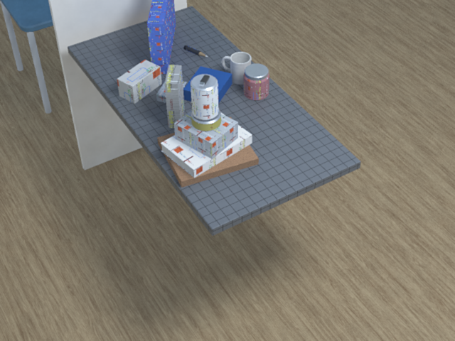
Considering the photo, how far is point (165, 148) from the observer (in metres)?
2.17

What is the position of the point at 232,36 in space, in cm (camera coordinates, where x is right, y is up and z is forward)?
(2.4, 68.3, 381.8)

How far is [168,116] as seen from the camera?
2275 mm

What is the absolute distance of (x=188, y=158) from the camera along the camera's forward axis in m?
2.12

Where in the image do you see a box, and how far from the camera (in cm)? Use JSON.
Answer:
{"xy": [206, 139], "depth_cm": 208.7}

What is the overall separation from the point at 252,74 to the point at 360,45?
156.1 centimetres

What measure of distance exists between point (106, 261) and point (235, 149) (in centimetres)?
85.3

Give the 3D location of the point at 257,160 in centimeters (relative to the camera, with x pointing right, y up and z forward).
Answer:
(8.8, 2.8, 217.0)

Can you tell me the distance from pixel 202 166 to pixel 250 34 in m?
1.86

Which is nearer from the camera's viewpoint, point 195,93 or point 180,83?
point 195,93

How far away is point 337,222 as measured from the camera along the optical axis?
2.89m

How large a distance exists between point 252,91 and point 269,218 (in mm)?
699

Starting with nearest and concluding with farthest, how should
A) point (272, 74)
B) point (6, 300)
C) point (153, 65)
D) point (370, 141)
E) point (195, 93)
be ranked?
point (195, 93) → point (153, 65) → point (6, 300) → point (370, 141) → point (272, 74)

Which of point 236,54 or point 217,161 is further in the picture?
point 236,54

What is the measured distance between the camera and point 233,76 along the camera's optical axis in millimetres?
2448

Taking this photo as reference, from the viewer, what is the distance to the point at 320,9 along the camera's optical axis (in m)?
3.99

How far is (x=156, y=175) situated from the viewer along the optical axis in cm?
309.0

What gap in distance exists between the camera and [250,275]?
2.71 meters
